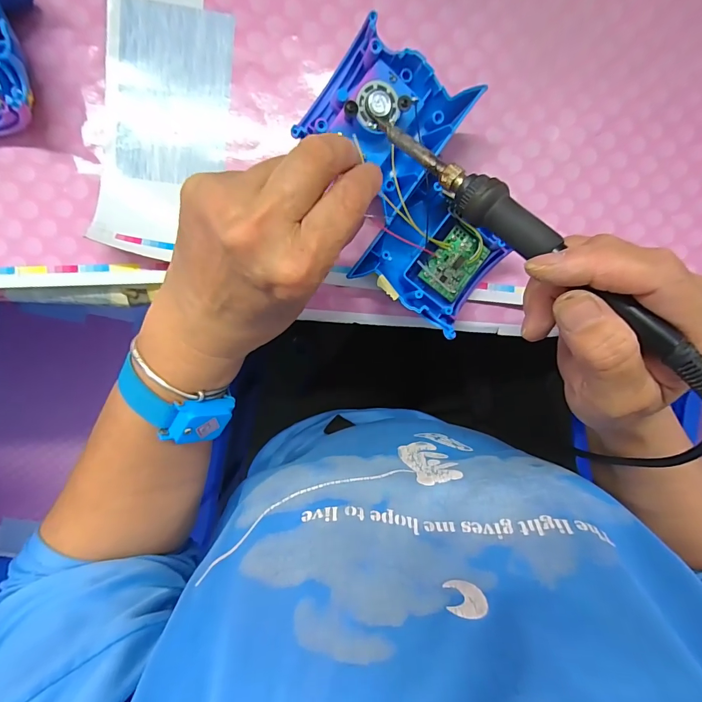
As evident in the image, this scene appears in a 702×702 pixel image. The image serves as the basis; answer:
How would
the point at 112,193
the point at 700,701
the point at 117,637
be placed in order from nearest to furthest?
the point at 700,701 < the point at 117,637 < the point at 112,193

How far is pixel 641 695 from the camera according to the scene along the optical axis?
0.15 meters

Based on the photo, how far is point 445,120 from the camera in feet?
0.81

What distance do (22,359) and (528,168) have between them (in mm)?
874

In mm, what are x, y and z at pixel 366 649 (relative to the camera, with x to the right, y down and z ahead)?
(7, 127, 161)

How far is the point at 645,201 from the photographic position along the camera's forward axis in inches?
10.78

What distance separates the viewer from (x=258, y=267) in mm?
163

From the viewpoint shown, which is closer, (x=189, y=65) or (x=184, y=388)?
(x=184, y=388)

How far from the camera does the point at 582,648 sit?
0.16 m

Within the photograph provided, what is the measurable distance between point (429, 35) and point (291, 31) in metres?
0.09

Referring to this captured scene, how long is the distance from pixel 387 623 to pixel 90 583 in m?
0.17

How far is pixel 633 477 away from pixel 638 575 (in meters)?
0.09

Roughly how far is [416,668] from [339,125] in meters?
0.28

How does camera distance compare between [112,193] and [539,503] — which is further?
[112,193]

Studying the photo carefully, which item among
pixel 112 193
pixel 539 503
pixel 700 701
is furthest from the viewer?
pixel 112 193

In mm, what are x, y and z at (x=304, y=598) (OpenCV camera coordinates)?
(-21, 115, 177)

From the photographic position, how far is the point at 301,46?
0.26 meters

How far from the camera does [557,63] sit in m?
0.26

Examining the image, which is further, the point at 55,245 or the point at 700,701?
the point at 55,245

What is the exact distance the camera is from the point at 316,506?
0.22m

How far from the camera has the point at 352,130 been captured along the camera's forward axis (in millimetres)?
240

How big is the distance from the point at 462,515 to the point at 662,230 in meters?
0.25

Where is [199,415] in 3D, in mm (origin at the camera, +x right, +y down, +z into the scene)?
(-88, 38, 227)
